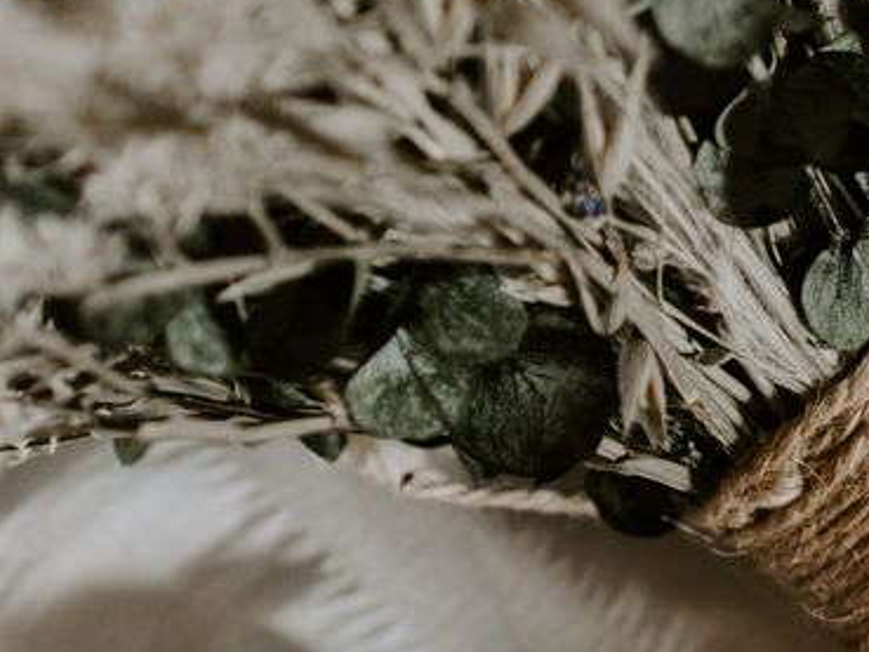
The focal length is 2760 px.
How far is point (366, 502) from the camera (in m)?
0.353
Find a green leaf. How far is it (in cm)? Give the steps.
Location: (540, 401)
Endpoints: (472, 460), (608, 342)
Apparent size = √((608 - 472)² + (460 - 342)²) = 180 px
Physical size ≈ 1.8 cm
Depth = focal length × physical size / apparent size = 2760 × 1.8 / 180 = 27.6 cm
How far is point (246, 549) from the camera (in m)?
0.353
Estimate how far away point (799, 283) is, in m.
0.286
